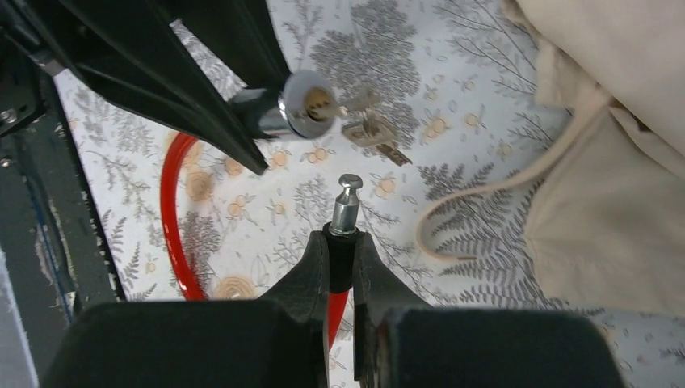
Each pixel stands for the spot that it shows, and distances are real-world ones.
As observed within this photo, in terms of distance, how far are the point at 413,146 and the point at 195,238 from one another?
0.681ft

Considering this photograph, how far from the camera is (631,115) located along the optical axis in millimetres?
191

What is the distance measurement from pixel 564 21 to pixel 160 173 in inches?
13.15

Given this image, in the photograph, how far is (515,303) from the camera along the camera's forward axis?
24.9 cm

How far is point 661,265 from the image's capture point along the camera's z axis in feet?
0.716

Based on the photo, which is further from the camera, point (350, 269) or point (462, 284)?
point (462, 284)

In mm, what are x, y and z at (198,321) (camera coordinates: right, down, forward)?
(-14, 12, 33)

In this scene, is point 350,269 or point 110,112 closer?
point 350,269

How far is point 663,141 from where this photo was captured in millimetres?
183

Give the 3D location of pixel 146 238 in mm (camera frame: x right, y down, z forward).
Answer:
(-188, 38, 327)

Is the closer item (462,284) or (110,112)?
(462,284)

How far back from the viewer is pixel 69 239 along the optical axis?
1.144ft

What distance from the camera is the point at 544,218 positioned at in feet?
0.777

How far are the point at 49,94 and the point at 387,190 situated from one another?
37.1cm

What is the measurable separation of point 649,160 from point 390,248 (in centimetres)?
16.8

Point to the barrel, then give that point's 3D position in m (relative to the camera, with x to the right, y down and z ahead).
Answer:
[303,105], at (-0.015, -0.032, 0.121)

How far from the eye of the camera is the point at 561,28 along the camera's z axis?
0.195 m

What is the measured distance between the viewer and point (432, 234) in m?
0.265
